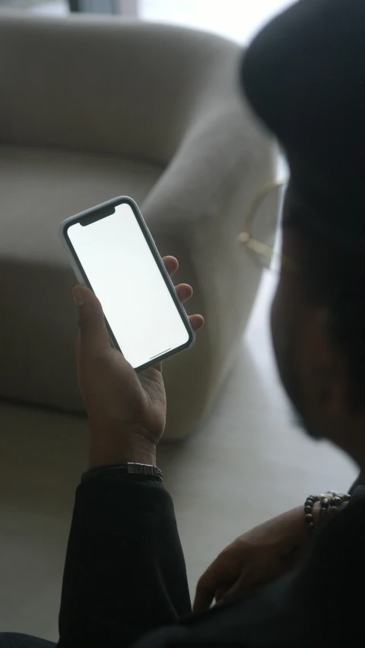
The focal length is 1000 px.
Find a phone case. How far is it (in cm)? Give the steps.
Position in the image: (156, 257)
Edge pixels: (86, 210), (183, 349)
Size in pixels = sqrt((183 - 86)^2 + (349 - 210)^2) = 169 px
Actual size ≈ 14.7 cm
Depth = focal length * actual size / size in pixels = 1000 * 14.7 / 169 = 87.0 cm
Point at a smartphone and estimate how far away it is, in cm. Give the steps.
Position in the image: (128, 281)
Edge pixels: (91, 208), (167, 357)
Size in pixels = sqrt((167 - 91)^2 + (357 - 208)^2) = 167 px
Actual size ≈ 14.5 cm
Depth = focal length * actual size / size in pixels = 1000 * 14.5 / 167 = 86.8 cm
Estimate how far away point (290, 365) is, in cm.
55.2
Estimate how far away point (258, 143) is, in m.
1.08
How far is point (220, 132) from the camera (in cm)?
107.2
